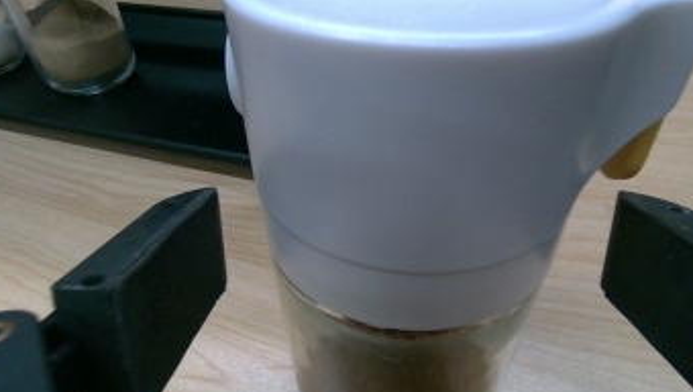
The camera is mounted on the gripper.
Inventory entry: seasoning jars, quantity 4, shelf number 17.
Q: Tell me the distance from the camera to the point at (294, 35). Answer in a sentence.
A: I'd say 4.8 centimetres.
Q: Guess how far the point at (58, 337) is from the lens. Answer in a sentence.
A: I'd estimate 6.4 centimetres.
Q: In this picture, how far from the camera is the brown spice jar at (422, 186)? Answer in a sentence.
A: I'd say 5.5 centimetres.
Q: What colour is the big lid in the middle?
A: The big lid is white.
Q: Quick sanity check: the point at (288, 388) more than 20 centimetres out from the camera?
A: No.
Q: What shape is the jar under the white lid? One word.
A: Cylindrical
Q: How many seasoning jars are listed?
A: 4 jars
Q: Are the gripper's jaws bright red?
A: No, the gripper's jaws are black.
